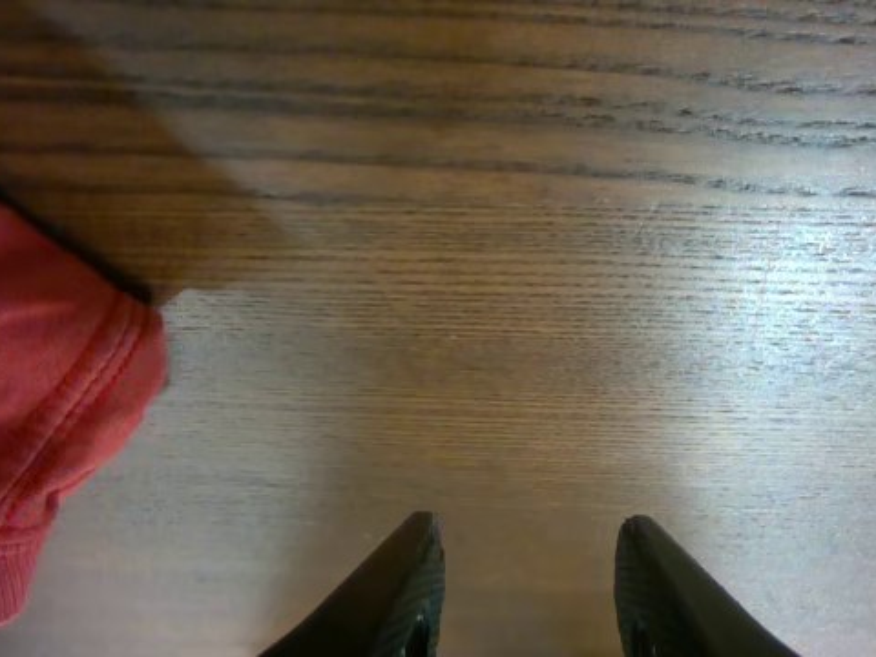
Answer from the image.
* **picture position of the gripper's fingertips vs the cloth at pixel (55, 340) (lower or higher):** lower
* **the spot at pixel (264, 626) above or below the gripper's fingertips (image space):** below
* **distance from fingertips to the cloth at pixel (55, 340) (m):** 0.109
